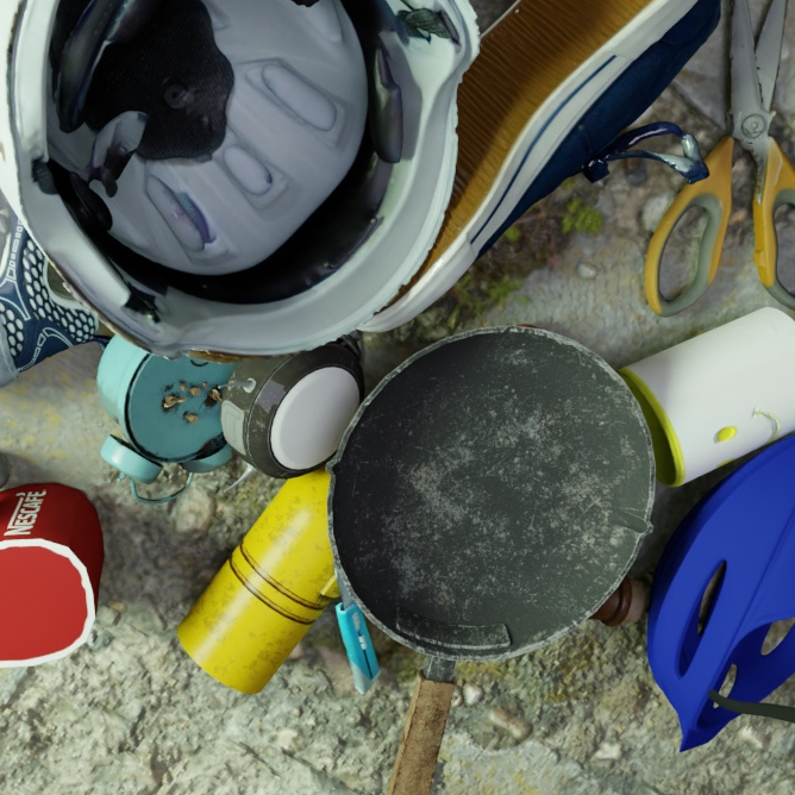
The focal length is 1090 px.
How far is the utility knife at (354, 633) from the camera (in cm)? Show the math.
Edges: (341, 584), (368, 691)
Real size parallel to the image plane ≈ 7.1 cm
Size in the image = √((368 - 341)² + (691 - 584)²) = 110 px
Depth = focal length × real size / size in the image = 1090 × 7.1 / 110 = 70.4 cm
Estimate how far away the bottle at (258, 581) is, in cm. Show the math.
Edges: (328, 474), (189, 656)
Real size parallel to the image plane ≈ 14.7 cm
Size in the image = √((328 - 189)² + (656 - 474)²) = 229 px
Depth = focal length × real size / size in the image = 1090 × 14.7 / 229 = 70.0 cm
